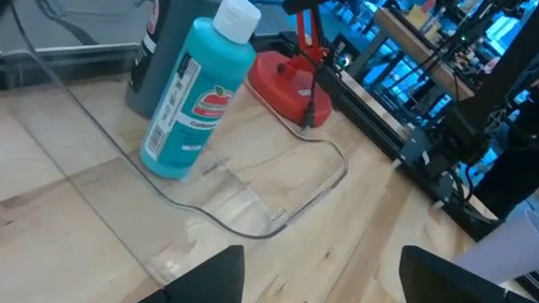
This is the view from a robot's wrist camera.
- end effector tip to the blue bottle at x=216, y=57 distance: 0.186 m
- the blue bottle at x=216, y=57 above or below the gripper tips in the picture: above
